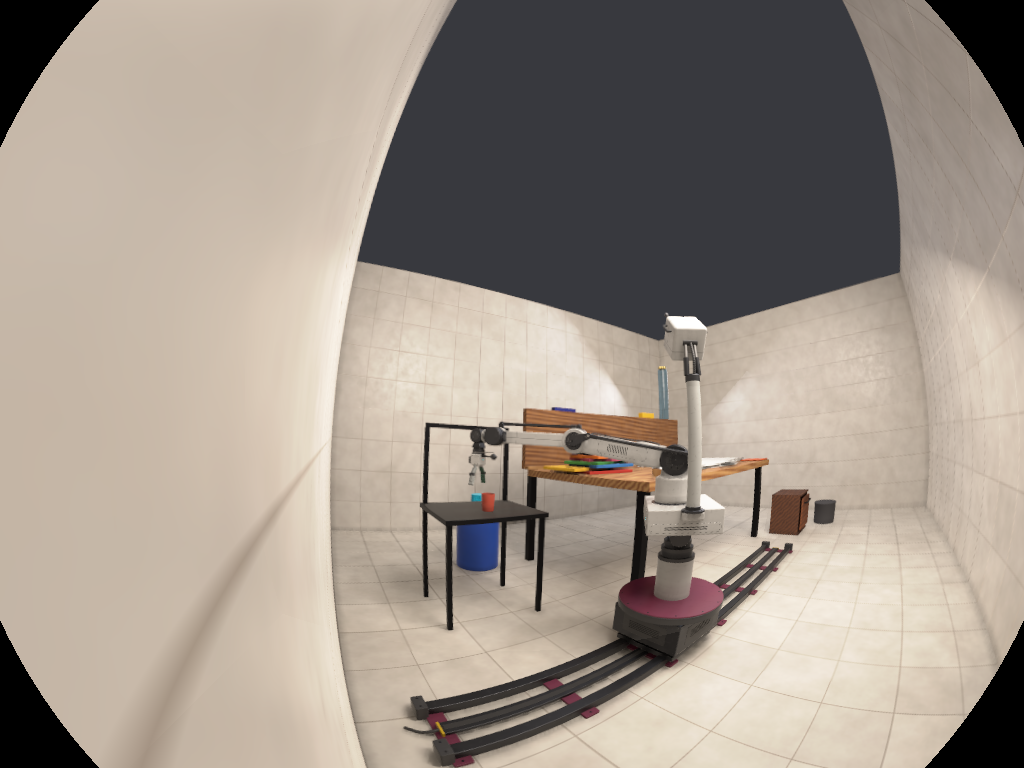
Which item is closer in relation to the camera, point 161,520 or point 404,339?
point 161,520

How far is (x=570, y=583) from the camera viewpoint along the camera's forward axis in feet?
6.32

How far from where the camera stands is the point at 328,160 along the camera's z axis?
7.9cm

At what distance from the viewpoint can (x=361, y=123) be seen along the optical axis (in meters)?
0.12

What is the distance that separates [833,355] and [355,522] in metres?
5.70

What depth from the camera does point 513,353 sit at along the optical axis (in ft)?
12.98

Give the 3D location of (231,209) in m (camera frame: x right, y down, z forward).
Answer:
(-0.035, -0.022, 0.028)

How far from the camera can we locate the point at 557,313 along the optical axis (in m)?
4.39

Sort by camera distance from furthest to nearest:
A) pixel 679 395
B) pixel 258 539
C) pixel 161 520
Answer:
pixel 679 395
pixel 258 539
pixel 161 520

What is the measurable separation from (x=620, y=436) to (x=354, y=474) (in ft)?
8.26

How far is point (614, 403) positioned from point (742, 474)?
7.093ft

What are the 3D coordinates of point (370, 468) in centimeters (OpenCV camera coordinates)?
(-134.5, 80.3, 297.4)

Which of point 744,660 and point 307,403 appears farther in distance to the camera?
point 744,660

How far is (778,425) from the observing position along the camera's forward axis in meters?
3.48

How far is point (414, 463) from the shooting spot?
3.20m

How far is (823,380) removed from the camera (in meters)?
2.96

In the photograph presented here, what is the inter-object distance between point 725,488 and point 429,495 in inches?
156.93

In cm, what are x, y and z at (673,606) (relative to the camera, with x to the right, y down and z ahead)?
(63.9, 88.1, 103.9)

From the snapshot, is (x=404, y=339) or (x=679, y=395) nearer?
(x=404, y=339)

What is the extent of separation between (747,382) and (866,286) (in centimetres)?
222.0

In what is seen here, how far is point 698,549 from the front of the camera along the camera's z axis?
92.69 inches

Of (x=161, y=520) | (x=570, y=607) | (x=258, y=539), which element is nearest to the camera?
(x=161, y=520)

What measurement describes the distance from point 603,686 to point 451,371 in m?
3.10
